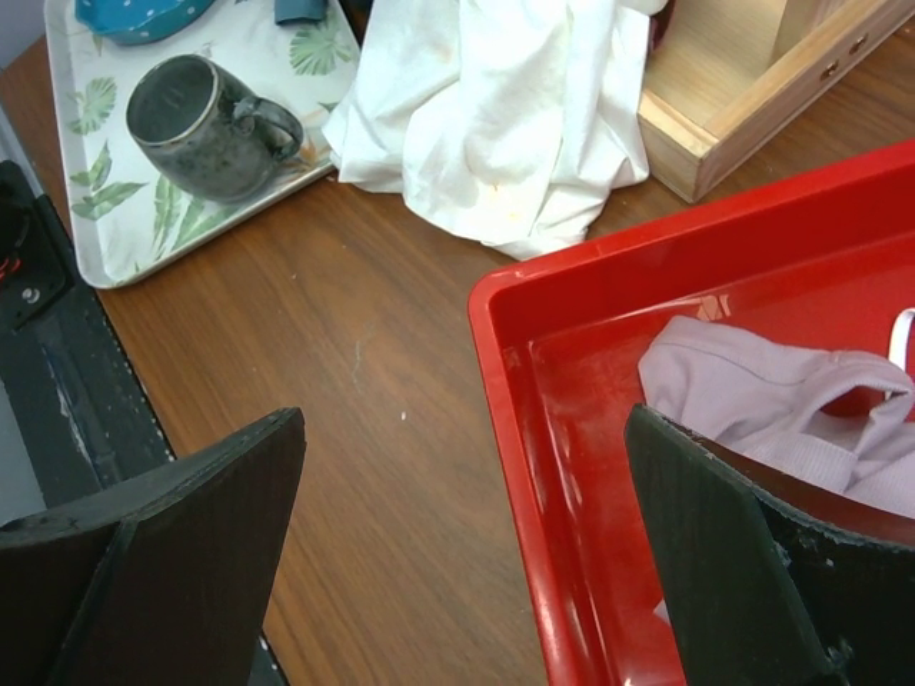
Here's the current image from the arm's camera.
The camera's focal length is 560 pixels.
How far is the mauve-pink cloth at pixel x=754, y=393 displaced sideways from the gripper fingers? Report lengths in cm.
Answer: Maybe 15.4 cm to the right.
How far away is the red plastic tray at pixel x=802, y=260 from the hand's fingertips? Report lengths in cm.
Answer: The gap is 28.0 cm.
How much reach is still needed along the approach axis to get level with the mauve-pink cloth at pixel x=754, y=393? Report lengths in cm.
Answer: That'd be 9.2 cm.
